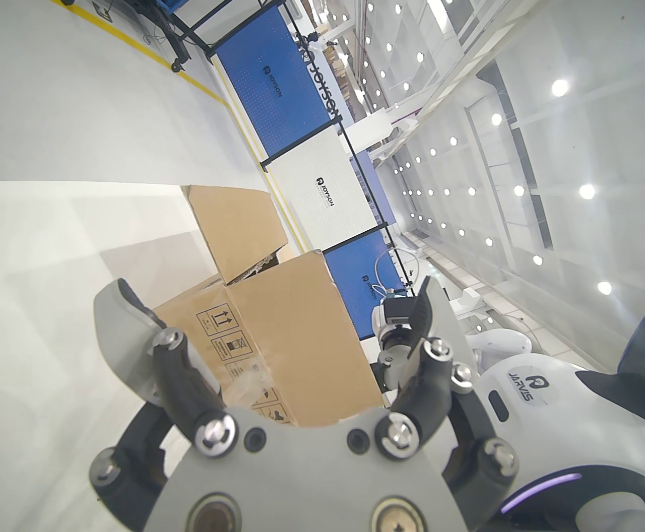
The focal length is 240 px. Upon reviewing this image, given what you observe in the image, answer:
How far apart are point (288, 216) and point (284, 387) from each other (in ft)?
10.31

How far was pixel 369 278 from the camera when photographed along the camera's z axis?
3.41 m

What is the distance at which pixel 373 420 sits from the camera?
0.197 ft

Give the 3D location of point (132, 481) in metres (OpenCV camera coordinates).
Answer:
(-0.049, 0.058, 0.061)

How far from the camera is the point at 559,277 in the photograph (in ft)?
14.22

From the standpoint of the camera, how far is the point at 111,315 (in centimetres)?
8.2

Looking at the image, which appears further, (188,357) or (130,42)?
(130,42)

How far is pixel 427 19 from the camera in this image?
4166mm

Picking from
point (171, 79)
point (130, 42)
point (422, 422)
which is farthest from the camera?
point (171, 79)

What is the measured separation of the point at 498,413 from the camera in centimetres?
40.6

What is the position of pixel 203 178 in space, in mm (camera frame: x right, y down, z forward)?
(-783, -688, 1784)

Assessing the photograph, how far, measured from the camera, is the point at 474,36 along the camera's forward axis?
3.59 metres

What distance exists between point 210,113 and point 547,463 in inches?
118.81

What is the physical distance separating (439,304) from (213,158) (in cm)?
236.1

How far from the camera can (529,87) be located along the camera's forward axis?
137.00 inches

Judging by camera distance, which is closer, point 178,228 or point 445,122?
point 178,228

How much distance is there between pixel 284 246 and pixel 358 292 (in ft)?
10.17

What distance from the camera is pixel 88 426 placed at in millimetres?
227

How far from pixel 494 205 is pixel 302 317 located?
6608mm

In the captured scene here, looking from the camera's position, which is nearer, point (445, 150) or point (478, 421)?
point (478, 421)

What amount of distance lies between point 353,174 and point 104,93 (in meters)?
2.48

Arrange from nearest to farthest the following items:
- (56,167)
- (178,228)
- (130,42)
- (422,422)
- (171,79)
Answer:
(422,422), (178,228), (56,167), (130,42), (171,79)

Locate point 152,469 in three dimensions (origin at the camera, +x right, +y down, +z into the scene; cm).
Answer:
(-4.8, 6.2, 7.0)
